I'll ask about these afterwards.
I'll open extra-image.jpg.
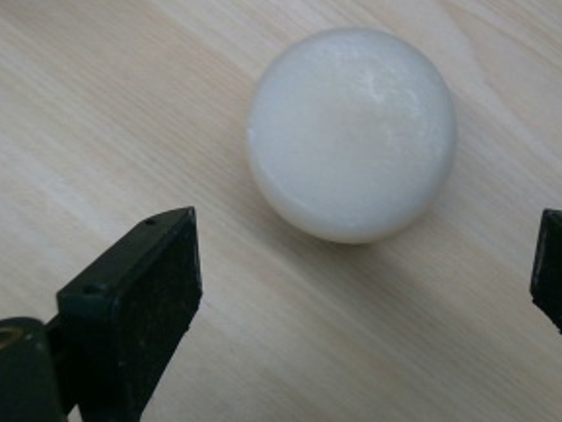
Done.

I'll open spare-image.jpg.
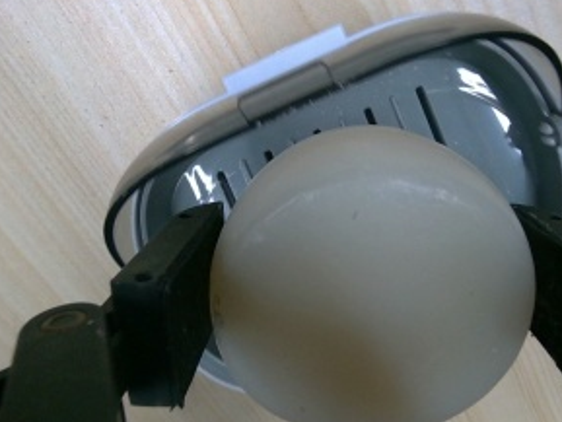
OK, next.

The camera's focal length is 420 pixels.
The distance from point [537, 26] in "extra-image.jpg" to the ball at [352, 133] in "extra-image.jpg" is 0.100 m.
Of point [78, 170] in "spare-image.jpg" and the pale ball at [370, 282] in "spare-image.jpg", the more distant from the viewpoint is point [78, 170] in "spare-image.jpg".
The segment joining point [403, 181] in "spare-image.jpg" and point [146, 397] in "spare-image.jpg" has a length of 0.056 m.
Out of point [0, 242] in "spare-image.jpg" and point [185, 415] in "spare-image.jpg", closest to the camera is point [0, 242] in "spare-image.jpg".
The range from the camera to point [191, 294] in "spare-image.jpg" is 0.078 m.
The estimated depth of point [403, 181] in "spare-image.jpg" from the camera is 0.070 m.
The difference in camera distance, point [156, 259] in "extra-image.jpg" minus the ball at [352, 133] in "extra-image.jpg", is -0.042 m.
